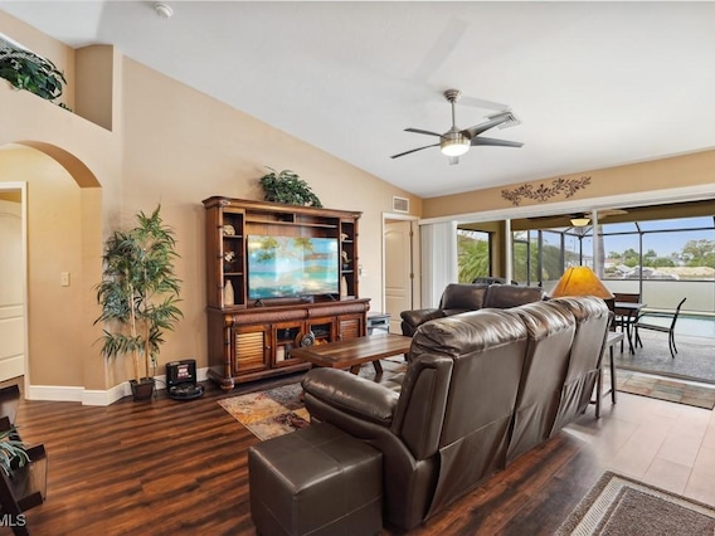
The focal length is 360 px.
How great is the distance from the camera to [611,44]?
2.80 meters

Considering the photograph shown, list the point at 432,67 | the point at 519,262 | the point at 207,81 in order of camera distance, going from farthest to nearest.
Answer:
the point at 519,262, the point at 207,81, the point at 432,67

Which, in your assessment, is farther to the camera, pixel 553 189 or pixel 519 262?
pixel 519 262

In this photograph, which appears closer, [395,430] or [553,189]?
[395,430]

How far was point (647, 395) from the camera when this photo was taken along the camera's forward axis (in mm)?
3778

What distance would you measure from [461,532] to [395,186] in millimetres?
5498

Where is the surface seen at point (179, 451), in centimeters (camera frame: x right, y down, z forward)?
(-129, 132, 256)

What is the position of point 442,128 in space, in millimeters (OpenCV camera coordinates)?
(1008, -1670, 4385)

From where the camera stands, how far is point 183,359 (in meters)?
4.03

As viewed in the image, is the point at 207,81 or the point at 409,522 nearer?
the point at 409,522

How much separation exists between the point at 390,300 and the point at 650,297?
4090mm

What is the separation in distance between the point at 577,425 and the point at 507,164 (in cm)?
347

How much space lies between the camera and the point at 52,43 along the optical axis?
330cm

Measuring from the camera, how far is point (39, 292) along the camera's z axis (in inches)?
139

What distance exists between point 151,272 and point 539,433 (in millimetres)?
3593

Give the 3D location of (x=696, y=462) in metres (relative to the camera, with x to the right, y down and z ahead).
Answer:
(2.26, 1.30, 2.52)

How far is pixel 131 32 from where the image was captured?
329 cm

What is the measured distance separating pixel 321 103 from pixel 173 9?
168cm

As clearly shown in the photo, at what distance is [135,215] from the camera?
3716mm

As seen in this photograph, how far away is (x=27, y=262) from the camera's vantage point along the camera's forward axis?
3528 millimetres

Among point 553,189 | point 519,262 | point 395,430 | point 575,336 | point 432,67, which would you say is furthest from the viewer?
point 519,262

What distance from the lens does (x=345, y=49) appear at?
3217mm

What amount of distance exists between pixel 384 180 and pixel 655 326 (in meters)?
4.45
